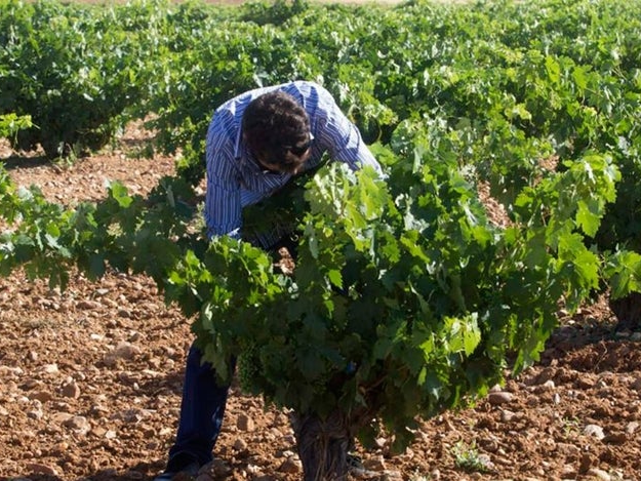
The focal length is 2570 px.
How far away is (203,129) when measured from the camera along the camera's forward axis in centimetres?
1898

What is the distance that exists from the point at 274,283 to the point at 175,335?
17.6ft

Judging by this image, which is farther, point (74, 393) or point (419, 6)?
point (419, 6)

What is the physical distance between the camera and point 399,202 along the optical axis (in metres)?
8.97

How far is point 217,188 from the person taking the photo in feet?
29.6

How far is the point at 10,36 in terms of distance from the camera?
81.8ft

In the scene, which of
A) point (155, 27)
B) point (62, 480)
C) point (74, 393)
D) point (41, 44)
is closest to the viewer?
point (62, 480)

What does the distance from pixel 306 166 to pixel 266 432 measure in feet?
5.97

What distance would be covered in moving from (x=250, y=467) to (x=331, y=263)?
2.19 m

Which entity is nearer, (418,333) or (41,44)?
(418,333)

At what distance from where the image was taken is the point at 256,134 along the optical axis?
27.9 feet

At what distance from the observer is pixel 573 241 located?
849cm

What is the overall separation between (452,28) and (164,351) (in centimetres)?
2046

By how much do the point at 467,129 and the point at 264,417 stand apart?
10.4ft

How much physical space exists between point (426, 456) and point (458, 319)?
2379 millimetres

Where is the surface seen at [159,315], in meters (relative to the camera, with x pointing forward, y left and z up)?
(14.59, 0.91, -0.42)

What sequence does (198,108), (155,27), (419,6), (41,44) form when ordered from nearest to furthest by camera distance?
(198,108) → (41,44) → (155,27) → (419,6)

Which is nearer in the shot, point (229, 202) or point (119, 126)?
point (229, 202)

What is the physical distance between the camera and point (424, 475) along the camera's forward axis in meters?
9.90

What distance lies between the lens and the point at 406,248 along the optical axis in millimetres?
8311

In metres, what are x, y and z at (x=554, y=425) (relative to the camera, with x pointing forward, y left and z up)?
(10.91, -0.99, -0.78)

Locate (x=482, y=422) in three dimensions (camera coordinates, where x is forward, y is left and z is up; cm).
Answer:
(1107, -70, -78)

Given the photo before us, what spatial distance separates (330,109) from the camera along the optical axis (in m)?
9.21
